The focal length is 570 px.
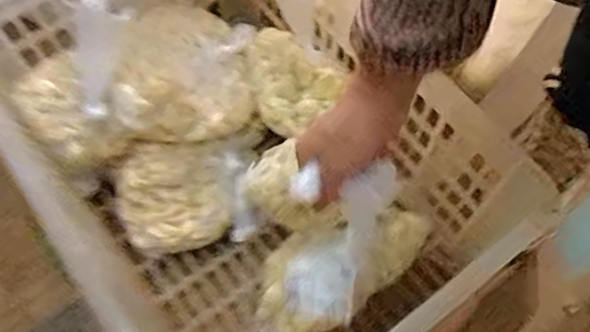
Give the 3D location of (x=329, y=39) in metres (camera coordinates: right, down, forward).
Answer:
(0.037, -0.137, 0.623)

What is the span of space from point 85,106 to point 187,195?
13.9 cm

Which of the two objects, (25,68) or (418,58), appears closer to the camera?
(418,58)

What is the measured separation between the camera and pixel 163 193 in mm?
616

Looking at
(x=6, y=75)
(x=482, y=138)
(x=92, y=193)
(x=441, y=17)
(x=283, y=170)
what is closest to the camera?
(x=441, y=17)

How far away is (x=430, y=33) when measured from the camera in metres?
0.35

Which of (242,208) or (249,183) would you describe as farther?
(242,208)

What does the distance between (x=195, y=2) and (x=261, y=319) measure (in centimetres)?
39.6

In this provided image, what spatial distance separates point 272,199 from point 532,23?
0.32 metres

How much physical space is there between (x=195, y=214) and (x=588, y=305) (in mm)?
445

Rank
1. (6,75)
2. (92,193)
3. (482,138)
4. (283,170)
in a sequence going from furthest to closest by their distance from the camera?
(482,138)
(92,193)
(6,75)
(283,170)

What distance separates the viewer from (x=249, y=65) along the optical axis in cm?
65.7

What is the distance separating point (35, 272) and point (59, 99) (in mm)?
201

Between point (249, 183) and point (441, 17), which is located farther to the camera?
point (249, 183)

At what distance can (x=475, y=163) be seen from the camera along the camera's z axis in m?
0.72

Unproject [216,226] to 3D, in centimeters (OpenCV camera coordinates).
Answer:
(-8.7, 6.7, 63.6)

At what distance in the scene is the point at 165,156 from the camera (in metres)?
0.61

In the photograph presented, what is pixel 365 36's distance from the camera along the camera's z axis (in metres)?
0.36

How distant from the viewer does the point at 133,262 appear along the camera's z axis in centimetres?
62.3

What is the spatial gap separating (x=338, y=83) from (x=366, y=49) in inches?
9.64

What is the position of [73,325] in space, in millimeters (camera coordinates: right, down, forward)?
(-242, 174, 628)

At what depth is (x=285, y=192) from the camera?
1.754 feet

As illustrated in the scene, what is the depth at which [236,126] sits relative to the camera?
646 millimetres
